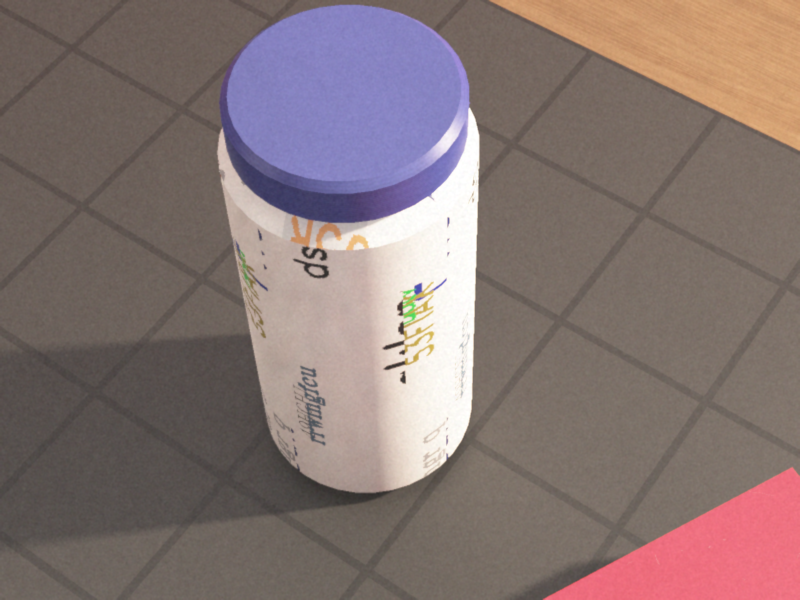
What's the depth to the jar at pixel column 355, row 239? 359 mm.
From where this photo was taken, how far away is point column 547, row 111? 553 mm.
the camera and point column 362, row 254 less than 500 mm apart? Yes.
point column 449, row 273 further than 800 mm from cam No.
